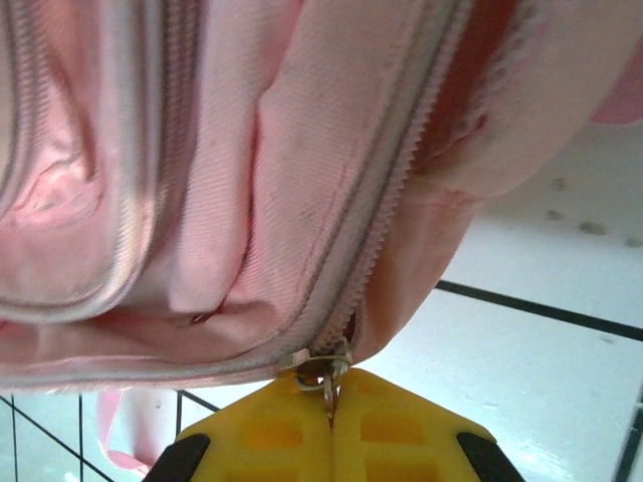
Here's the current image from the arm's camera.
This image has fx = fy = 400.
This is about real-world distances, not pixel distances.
The distance from the point at (352, 441) to the point at (557, 229) is 0.102 m.
The point at (608, 454) and the point at (519, 271) sit about 0.064 m from each other.
The point at (608, 454) has a depth from the camera of 0.127 m.
The point at (191, 443) and the point at (627, 169) sit about 0.133 m from each other.
The image puts the point at (627, 169) at a depth of 0.115 m.
Of the two, the point at (557, 229) and the point at (191, 443), the one nearest the camera is the point at (191, 443).
